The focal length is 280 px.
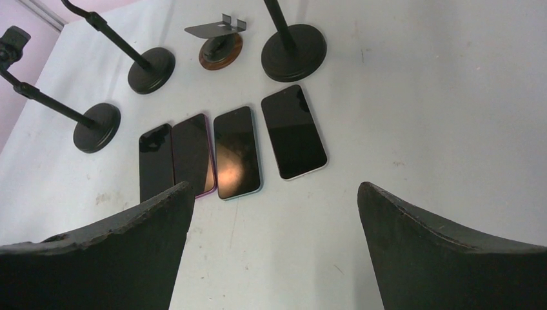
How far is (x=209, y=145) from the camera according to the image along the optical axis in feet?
1.476

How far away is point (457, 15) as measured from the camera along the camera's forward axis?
0.397m

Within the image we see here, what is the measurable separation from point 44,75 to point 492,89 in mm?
1002

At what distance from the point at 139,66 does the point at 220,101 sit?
0.236 meters

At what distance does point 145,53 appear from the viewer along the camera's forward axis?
599mm

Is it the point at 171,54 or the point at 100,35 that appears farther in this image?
the point at 100,35

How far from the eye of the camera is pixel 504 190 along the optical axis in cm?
29.8

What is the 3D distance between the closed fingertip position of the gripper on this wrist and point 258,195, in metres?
0.250

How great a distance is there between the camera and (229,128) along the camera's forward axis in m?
0.448

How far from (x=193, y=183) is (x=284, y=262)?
18.7 cm

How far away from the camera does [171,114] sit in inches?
20.50

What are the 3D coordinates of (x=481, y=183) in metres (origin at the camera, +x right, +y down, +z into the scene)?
(0.230, 0.031, 0.308)

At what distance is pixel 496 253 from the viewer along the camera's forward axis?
56 mm

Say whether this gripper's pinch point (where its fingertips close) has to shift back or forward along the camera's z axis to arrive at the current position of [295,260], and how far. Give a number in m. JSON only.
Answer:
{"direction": "forward", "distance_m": 0.195}

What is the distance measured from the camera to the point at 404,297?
95 mm

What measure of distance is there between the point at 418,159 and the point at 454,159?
39mm

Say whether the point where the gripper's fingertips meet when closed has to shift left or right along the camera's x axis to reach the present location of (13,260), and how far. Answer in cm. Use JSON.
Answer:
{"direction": "left", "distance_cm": 4.6}

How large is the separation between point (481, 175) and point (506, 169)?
0.025m

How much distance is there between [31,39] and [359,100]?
3.087 ft

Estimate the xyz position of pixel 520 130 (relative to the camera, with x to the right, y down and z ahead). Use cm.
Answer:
(28.0, -2.9, 31.4)

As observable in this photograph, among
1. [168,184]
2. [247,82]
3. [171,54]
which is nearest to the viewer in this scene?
[168,184]

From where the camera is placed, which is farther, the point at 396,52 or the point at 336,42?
the point at 336,42

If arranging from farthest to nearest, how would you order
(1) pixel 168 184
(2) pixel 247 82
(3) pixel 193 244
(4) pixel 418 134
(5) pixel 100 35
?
(5) pixel 100 35
(2) pixel 247 82
(1) pixel 168 184
(3) pixel 193 244
(4) pixel 418 134

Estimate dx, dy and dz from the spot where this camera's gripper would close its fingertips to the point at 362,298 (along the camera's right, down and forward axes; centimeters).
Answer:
(9.7, 14.0, 15.6)

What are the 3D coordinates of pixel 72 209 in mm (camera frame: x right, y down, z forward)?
(-380, 101, 514)

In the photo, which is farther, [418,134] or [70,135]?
[70,135]

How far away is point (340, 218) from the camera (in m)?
0.345
